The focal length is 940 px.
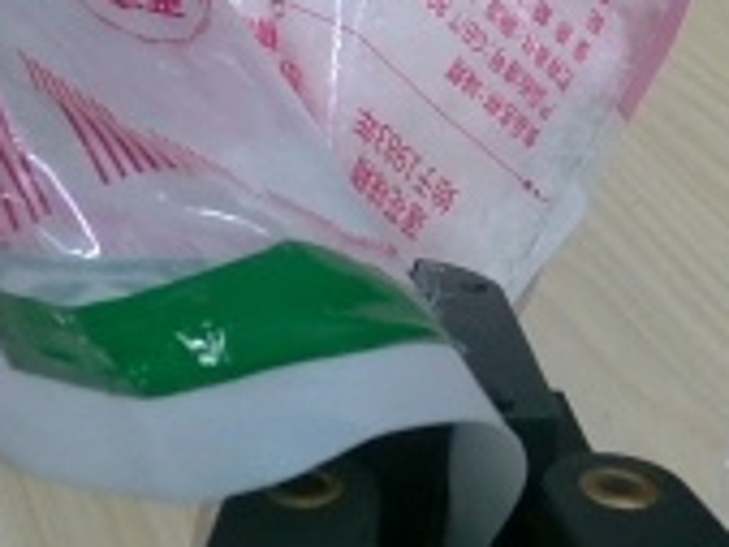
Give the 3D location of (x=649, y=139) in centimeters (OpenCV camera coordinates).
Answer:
(10.5, -5.0, 35.3)

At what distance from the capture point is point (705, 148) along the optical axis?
0.351m

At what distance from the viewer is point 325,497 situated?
0.245ft

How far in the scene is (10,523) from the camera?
0.258 metres

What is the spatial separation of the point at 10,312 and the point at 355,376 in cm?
3.2

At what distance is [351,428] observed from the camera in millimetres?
77

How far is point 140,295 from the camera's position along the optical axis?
85 millimetres

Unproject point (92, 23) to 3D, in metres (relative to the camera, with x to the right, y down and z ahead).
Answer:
(-0.030, -0.027, 0.101)

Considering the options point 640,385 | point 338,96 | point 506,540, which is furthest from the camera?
point 640,385

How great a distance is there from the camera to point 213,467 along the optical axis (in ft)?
0.248

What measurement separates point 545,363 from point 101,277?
223mm

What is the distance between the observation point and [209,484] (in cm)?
7.5

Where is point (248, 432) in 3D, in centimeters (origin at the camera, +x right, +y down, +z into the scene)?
(-1.0, 1.3, 7.7)

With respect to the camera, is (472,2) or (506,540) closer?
(506,540)

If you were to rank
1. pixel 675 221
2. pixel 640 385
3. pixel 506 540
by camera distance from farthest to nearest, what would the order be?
pixel 675 221 > pixel 640 385 > pixel 506 540

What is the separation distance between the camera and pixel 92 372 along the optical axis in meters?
0.080

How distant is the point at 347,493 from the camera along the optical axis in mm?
75

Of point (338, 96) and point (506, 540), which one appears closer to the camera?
point (506, 540)

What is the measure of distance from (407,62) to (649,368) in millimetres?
192

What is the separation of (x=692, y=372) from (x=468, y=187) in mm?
177

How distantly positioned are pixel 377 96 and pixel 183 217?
47 mm

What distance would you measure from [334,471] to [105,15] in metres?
0.057
